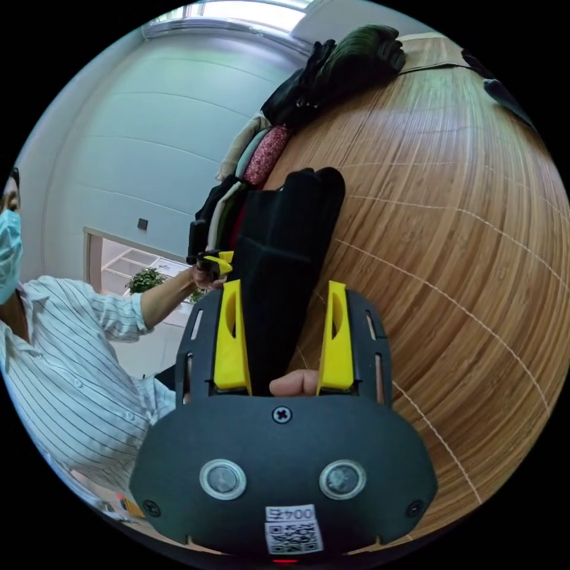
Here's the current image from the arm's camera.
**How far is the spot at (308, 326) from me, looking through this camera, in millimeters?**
225 mm

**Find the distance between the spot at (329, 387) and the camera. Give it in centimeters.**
6.0 cm

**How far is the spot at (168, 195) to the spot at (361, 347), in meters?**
2.066 m

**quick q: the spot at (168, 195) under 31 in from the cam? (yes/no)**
no

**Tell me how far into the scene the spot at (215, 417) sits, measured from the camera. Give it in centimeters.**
4.2 cm

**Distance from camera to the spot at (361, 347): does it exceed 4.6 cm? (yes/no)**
yes

